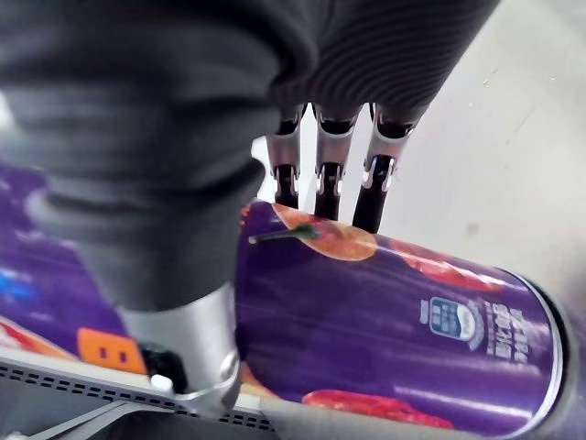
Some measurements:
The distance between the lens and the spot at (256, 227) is 9cm.
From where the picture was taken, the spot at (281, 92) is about 7cm away.
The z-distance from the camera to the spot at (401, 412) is 8cm.
